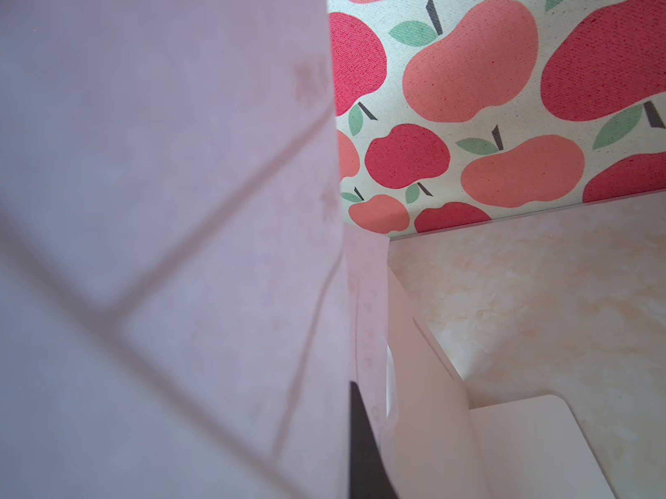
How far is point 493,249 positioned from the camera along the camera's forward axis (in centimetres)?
52.1

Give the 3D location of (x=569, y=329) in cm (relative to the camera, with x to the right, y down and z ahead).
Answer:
(32.0, 10.0, 37.2)

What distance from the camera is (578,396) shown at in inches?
13.07

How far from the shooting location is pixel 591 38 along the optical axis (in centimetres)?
31.1

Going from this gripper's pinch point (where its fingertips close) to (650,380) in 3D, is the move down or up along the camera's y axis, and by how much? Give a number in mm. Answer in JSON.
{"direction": "down", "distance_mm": 84}

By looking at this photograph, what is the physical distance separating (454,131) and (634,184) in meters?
0.272

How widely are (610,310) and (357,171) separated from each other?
1.618 feet

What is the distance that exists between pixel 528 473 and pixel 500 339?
0.155 metres

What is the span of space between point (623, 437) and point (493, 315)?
0.620 ft

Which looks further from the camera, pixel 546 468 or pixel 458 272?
pixel 458 272

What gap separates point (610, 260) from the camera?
0.377m

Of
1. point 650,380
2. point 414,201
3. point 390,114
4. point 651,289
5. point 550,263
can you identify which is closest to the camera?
point 650,380

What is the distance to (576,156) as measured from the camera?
41.6 cm

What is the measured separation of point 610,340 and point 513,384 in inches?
4.86

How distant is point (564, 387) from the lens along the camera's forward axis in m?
0.346

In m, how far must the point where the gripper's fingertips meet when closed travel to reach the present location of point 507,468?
0.387

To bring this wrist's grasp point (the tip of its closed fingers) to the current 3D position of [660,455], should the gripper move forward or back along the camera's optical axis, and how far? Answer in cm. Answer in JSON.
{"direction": "forward", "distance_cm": 17.3}

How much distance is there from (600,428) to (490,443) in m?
0.121

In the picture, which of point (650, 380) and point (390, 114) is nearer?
point (650, 380)

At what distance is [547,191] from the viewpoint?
1.582 ft

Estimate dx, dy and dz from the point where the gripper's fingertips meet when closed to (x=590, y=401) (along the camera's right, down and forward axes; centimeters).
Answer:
(29.7, 11.7, 22.6)

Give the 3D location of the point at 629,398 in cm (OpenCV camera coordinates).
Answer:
(32.4, 15.2, 30.2)

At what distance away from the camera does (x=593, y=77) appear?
1.105 feet

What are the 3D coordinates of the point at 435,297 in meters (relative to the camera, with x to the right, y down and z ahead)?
(0.207, 0.089, 0.560)

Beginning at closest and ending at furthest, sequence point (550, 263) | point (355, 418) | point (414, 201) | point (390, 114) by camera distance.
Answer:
point (355, 418) → point (550, 263) → point (390, 114) → point (414, 201)

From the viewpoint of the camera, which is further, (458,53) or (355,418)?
(458,53)

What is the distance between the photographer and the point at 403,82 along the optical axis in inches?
17.68
